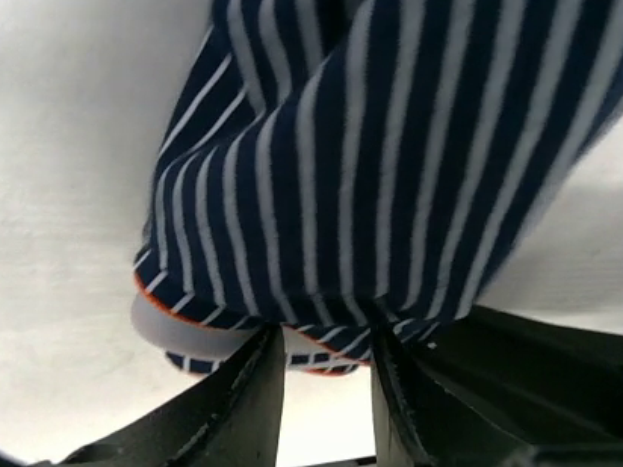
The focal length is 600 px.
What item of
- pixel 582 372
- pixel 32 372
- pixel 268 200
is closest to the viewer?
pixel 268 200

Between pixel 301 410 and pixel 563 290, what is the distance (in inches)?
4.31

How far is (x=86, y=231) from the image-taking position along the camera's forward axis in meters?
0.142

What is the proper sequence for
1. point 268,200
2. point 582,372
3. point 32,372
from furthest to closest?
1. point 32,372
2. point 582,372
3. point 268,200

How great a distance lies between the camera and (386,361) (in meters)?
0.113

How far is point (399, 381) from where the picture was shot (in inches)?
4.00

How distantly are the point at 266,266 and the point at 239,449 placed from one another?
0.039m

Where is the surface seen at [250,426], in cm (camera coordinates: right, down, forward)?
(-1.0, 3.2, 9.7)

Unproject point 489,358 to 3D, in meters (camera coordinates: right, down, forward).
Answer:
(0.049, 0.034, 0.159)

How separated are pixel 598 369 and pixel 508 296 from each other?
0.187 feet

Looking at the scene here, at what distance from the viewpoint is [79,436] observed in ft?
0.693

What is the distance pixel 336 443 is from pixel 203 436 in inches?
7.81

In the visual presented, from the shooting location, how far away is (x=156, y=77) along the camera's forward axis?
0.117 metres

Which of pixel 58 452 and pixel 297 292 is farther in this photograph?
pixel 58 452

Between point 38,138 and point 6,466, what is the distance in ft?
0.320

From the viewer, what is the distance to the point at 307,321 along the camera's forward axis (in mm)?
134

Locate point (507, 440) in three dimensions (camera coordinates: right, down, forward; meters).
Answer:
(0.026, 0.027, 0.075)

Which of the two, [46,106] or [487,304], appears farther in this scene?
[487,304]

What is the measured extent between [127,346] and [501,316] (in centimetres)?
11.0

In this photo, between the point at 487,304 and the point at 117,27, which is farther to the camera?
the point at 487,304

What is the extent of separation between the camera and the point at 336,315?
132mm

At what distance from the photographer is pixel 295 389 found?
0.219 meters

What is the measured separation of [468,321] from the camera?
168 mm
